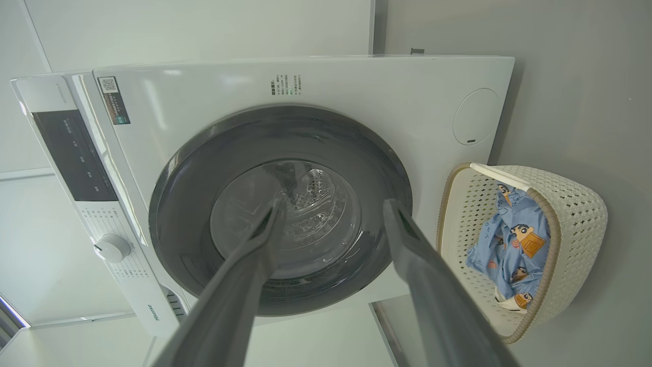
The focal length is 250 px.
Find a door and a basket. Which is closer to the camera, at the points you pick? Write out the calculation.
Door: at (188, 204), depth ≈ 39.0 cm
Basket: at (581, 213), depth ≈ 30.6 cm
Compare the depths: 30.6 < 39.0
Closer: basket
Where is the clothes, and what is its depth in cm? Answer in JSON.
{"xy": [509, 245], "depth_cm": 42.1}
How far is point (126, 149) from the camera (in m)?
0.351
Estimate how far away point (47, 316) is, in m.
1.110
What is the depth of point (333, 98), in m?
0.378
